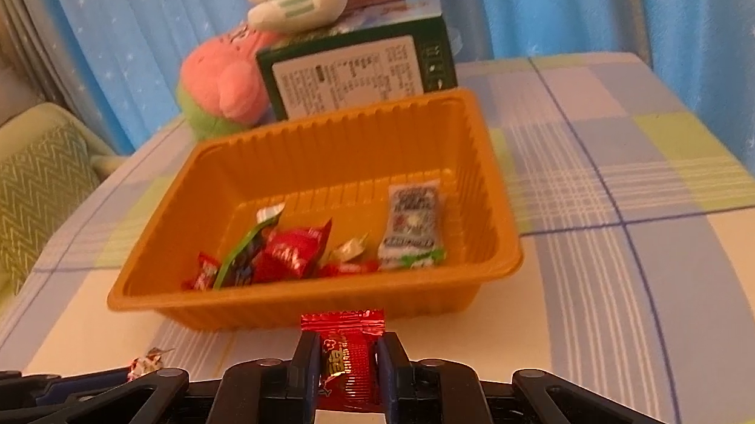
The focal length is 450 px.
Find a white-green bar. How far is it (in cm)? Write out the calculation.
Location: (410, 222)
Opposite edges: (386, 226), (439, 223)
Span in the image = sqrt((439 - 386)**2 + (226 - 223)**2) = 53 px
Physical span ~ 3.9 cm
Depth = focal length * physical span / span in the image = 450 * 3.9 / 53 = 33.1 cm
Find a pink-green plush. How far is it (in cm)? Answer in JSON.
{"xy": [223, 89], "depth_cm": 52.6}
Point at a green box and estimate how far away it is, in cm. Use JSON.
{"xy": [362, 74], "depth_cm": 44.7}
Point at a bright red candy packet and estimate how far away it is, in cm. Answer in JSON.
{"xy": [347, 361], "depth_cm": 13.4}
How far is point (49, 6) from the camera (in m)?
1.070
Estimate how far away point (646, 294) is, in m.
0.247
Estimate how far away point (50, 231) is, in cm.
106.9
